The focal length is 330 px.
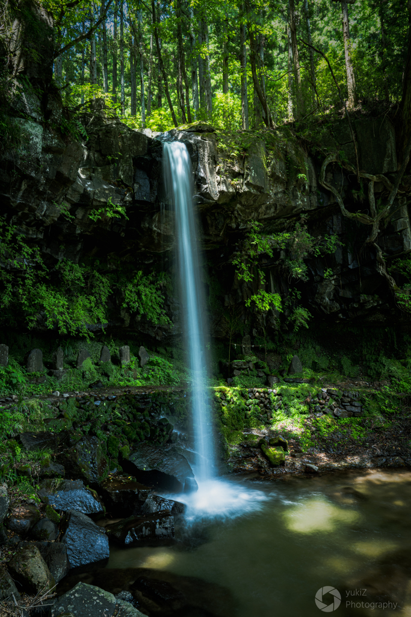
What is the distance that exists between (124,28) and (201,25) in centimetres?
721

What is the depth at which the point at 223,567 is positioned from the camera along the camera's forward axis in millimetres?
4141

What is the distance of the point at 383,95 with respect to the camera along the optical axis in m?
10.4

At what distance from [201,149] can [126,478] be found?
772 centimetres

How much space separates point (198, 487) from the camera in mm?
6766

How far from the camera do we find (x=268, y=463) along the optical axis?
23.9 feet

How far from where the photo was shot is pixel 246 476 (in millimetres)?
7098

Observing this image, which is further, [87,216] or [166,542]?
[87,216]

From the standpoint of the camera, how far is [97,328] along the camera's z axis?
10328 millimetres

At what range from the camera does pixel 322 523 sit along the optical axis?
5.13 meters

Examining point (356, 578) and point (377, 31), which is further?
point (377, 31)

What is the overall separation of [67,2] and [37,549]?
10.1m

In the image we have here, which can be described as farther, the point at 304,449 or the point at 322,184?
the point at 322,184

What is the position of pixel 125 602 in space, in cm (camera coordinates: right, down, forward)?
(-78, 287, 320)

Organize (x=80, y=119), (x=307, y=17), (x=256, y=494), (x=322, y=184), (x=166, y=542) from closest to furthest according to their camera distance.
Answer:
(x=166, y=542), (x=256, y=494), (x=80, y=119), (x=322, y=184), (x=307, y=17)

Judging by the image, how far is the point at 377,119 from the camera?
10.1 metres

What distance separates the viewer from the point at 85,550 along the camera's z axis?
4.12 metres

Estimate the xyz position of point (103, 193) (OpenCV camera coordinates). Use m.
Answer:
(-2.46, -2.79, 7.91)

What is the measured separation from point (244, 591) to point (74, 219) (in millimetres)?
7922

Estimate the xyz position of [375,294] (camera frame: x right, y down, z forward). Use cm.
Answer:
(549, -44, 1055)

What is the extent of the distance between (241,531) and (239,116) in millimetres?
15652

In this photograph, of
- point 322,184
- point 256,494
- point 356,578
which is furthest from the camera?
point 322,184

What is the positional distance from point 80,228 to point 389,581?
8.79 m
